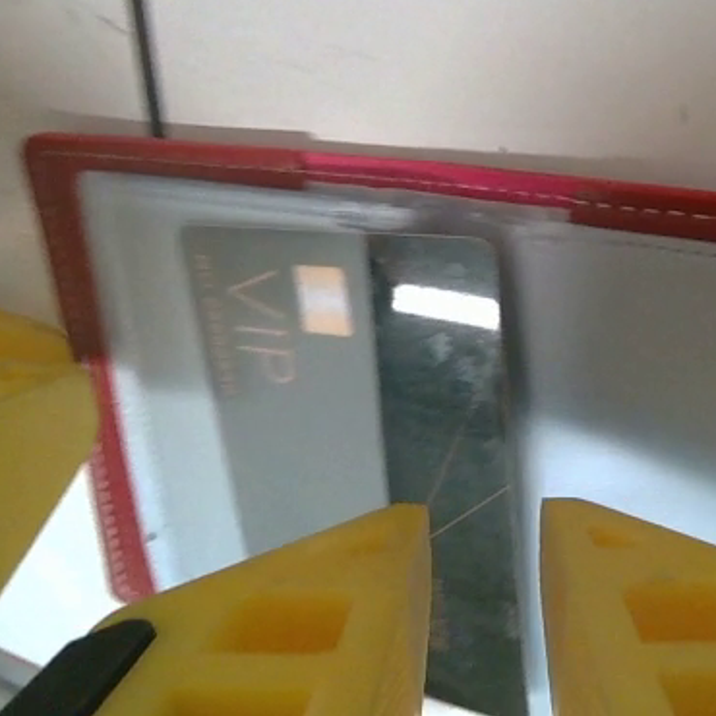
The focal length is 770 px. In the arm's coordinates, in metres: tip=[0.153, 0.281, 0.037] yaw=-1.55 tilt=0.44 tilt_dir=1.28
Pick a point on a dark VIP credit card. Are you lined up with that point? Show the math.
Dark VIP credit card: at (413, 372)
Where the gripper would land: (545, 447)
Gap right in the picture ≈ -0.021 m
Gap up in the picture ≈ 0.010 m
Picture right, in the arm's axes = (cos(yaw), sin(yaw)) = (cos(-1.55), sin(-1.55)) = (0.021, -1.000)
Picture up, in the arm's axes = (-sin(yaw), cos(yaw)) = (1.000, 0.021)
Move = gap right * picture right + gap up * picture up = -0.021 * (0.021, -1.000) + 0.010 * (1.000, 0.021) = (0.010, 0.021) m
New position = tip + move = (0.153, 0.281) + (0.010, 0.021) = (0.163, 0.302) m
Length of the move = sqrt(0.010^2 + 0.021^2) = 0.023 m
Lined up (within 0.02 m)? 0.023 >= 0.02, so no
